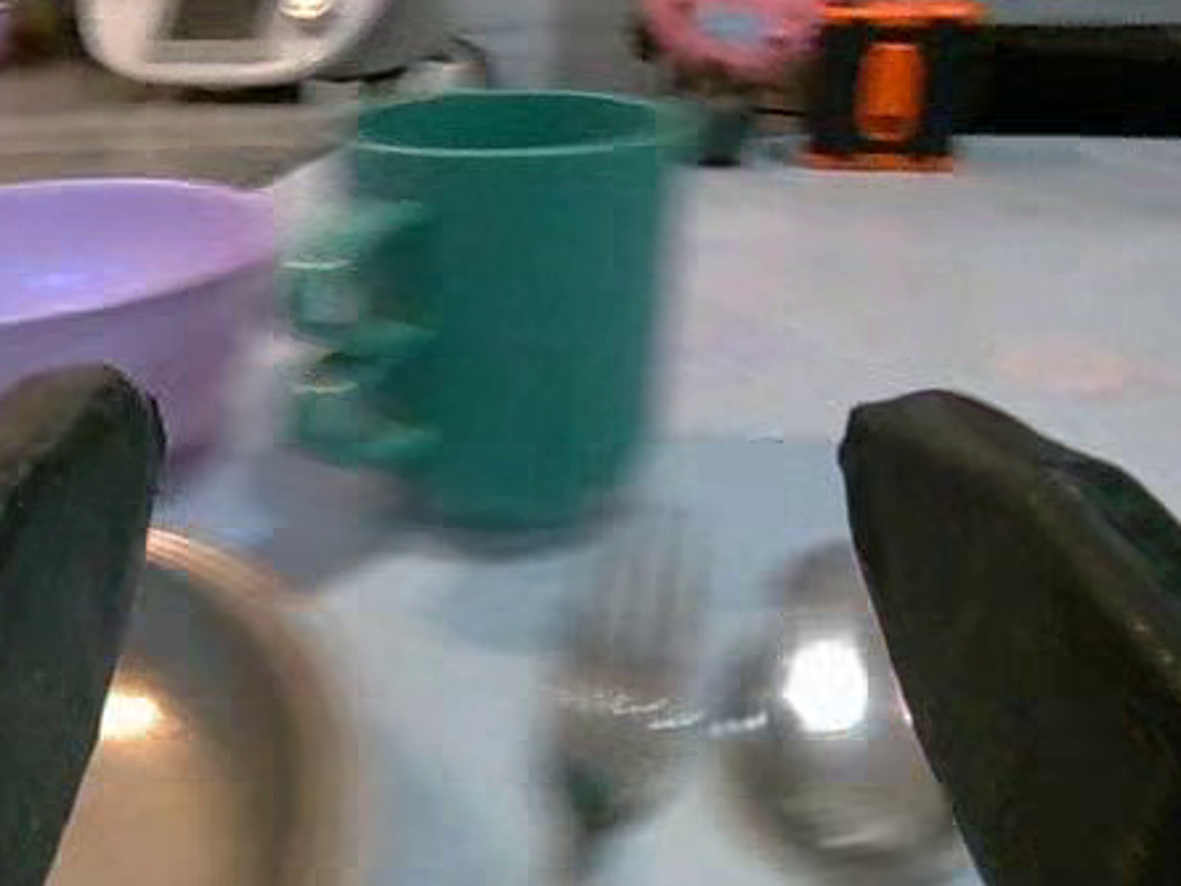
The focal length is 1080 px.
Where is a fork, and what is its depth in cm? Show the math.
Position in the image: (630, 659)
Edges: (549, 749), (679, 759)
Span in the image = √((679 − 549)² + (759 − 749)²) = 130 px
Physical span ≈ 2.2 cm
Distance = focal length × physical span ÷ span in the image = 1080 × 2.2 ÷ 130 = 18.3 cm
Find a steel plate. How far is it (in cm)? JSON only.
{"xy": [210, 850], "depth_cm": 16.4}
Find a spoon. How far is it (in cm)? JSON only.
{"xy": [829, 770], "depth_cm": 16.6}
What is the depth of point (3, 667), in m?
0.07
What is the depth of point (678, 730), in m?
0.19
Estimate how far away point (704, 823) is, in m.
0.17
